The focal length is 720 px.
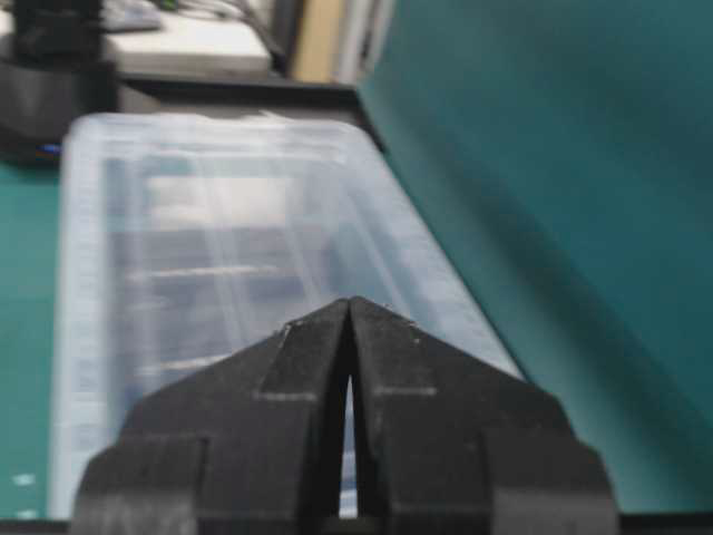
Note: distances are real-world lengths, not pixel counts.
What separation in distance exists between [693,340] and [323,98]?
60.3cm

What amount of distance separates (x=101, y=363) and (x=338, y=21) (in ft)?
8.056

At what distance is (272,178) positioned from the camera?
49.5 centimetres

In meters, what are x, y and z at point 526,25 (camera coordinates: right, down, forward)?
(0.152, -0.220, 0.630)

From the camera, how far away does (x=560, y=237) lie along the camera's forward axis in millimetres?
586

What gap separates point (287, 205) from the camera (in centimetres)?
51.0

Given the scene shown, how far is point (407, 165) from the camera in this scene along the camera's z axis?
84.3 cm

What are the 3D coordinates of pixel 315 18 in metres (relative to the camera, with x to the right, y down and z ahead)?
(-0.125, -0.895, 2.500)

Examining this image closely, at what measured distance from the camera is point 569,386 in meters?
0.559

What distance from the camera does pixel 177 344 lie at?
0.402 m

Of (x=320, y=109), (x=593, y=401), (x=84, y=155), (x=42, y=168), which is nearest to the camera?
(x=84, y=155)

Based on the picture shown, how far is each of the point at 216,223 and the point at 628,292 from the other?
0.292 m

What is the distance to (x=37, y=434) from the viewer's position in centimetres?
45.1

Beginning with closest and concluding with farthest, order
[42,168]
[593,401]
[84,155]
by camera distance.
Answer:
1. [84,155]
2. [593,401]
3. [42,168]

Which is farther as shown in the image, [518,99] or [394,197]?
[518,99]

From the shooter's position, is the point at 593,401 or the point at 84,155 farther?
the point at 593,401

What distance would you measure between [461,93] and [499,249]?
0.578 feet

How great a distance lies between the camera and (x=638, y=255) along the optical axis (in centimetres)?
50.6

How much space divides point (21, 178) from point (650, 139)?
54.2cm

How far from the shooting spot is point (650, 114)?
0.499 meters

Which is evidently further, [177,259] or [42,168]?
[42,168]

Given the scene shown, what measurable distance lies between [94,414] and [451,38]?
0.594 m

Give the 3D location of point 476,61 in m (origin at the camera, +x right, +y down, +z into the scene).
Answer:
(0.121, -0.211, 0.707)
